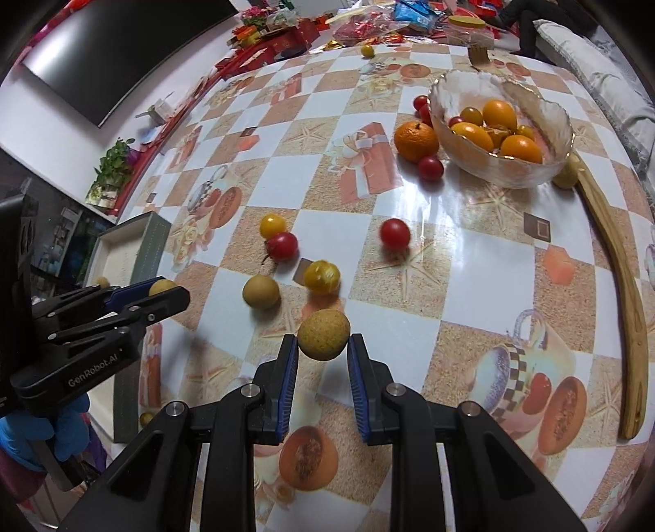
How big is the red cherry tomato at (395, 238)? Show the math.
Actual span: about 2.1 cm
Endpoints: (395, 218), (395, 250)
Span in the image = 250 - 218 = 32 px
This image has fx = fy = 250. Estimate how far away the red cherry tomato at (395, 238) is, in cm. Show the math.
Depth = focal length * actual span / span in the image = 250 * 2.1 / 32 = 16.4 cm
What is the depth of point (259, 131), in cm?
28.7
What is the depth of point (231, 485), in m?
0.04
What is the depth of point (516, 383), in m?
0.11
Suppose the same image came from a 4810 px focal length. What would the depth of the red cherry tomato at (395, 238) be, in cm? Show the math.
Depth = focal length * actual span / span in the image = 4810 * 2.1 / 32 = 315.7 cm
